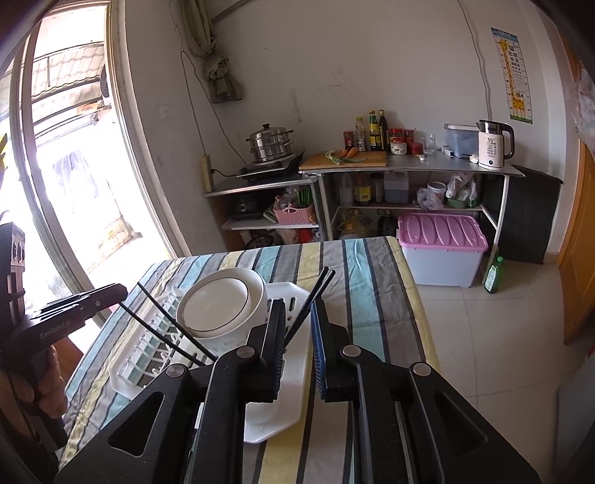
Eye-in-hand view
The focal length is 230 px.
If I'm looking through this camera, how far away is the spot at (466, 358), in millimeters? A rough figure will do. 759
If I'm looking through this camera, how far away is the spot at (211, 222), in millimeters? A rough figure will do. 1430
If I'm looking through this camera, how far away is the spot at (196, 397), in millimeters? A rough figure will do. 63
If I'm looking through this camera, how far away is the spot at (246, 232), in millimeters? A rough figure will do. 1651
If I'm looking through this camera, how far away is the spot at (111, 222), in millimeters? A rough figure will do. 2794
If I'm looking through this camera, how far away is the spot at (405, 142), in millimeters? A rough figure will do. 1162
